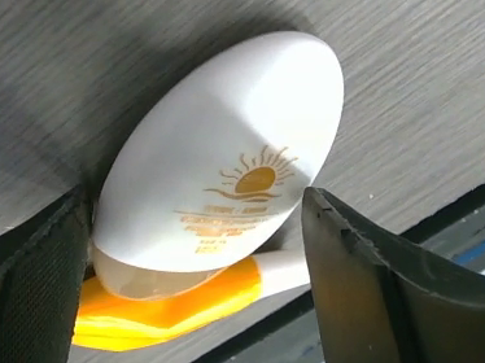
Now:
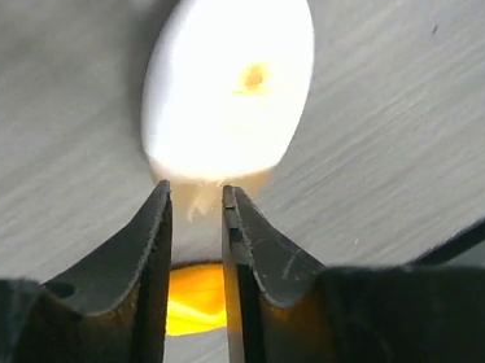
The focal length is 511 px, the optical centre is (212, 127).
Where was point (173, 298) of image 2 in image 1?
[107, 315]
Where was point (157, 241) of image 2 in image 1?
on the gripper
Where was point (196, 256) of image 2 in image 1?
hidden
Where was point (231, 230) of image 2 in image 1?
on the gripper
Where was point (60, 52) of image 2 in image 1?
out of view
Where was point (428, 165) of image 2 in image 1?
[475, 88]
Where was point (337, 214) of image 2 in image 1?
[342, 169]
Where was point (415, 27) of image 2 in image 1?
out of view
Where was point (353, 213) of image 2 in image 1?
[365, 164]
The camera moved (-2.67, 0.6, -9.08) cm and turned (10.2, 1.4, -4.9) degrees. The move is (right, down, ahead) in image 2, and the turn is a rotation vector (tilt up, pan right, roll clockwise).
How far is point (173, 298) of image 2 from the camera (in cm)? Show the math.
In image 1: (107, 315)
Lens distortion: small
Without the rotation = (107, 315) rotated by (-10.2, -1.4, 4.9) degrees = (63, 417)
Shift in y = 417 − 298 = 119 px
Pixels from centre = 417 − 127 = 290 px
Depth = (focal length × move down − pixels from centre × move ahead) / shift = (511 × 0.6 − 290 × (-9.08)) / 119 = (306.6 − (-2633.2)) / 119 = 2939.8 / 119 = 24.7 cm
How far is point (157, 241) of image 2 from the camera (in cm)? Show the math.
In image 1: it moves with the camera, so can't triangulate
Estimated depth ≈ 10.1 cm
